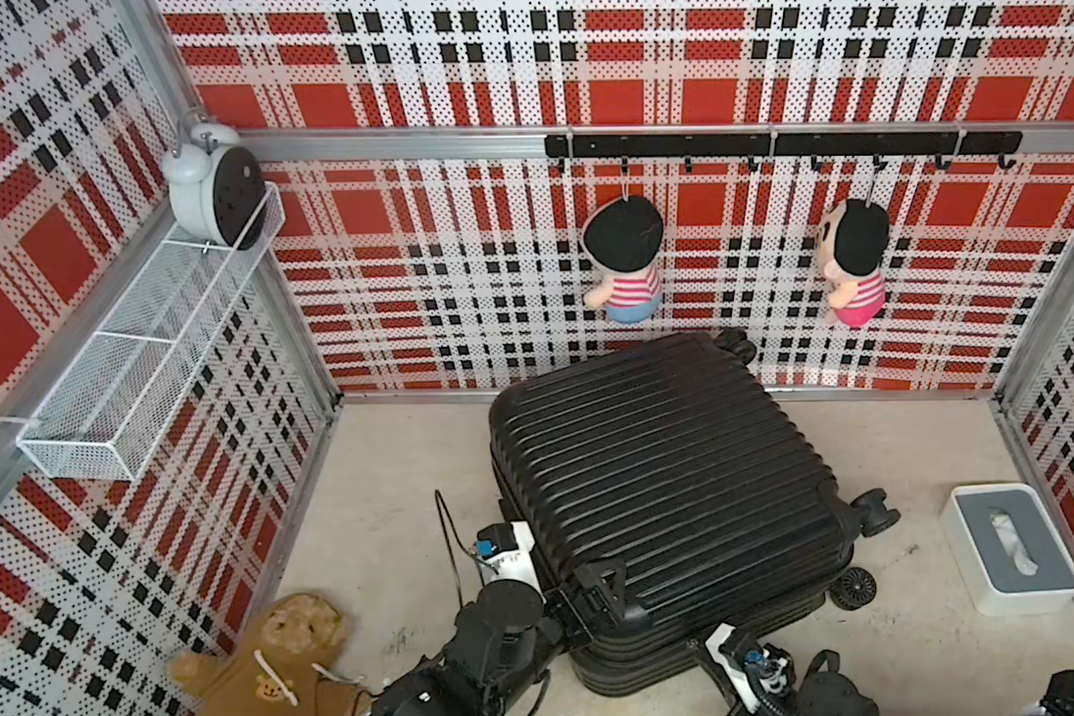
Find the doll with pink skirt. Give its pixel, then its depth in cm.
(855, 237), 97.6 cm
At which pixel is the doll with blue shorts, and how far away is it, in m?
(620, 234), 0.939 m
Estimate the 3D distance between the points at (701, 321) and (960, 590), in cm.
57.2
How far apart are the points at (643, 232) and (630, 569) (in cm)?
45.2
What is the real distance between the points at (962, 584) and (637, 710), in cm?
48.8
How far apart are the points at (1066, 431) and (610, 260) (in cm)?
75.9
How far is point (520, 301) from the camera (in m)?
1.154
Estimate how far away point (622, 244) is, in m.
0.957
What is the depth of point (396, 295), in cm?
112.8
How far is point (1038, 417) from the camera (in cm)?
120.8
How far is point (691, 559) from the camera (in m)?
0.776
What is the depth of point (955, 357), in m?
1.231
